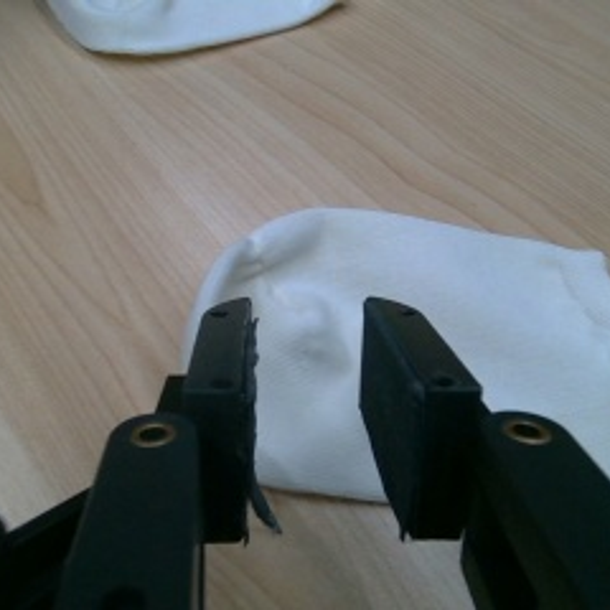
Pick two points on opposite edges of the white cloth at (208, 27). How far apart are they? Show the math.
Actual size ≈ 9.4 cm
Opposite edges: (64, 27), (293, 27)
Size in the image = 293 − 64 = 229 px
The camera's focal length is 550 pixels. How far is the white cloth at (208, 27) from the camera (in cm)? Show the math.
Depth = focal length × actual size / size in the image = 550 × 9.4 / 229 = 22.6 cm
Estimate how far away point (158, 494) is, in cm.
5.9
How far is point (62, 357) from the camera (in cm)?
14.6
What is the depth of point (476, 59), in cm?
23.3
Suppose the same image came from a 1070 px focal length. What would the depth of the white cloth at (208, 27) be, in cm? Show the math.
Depth = focal length × actual size / size in the image = 1070 × 9.4 / 229 = 43.9 cm
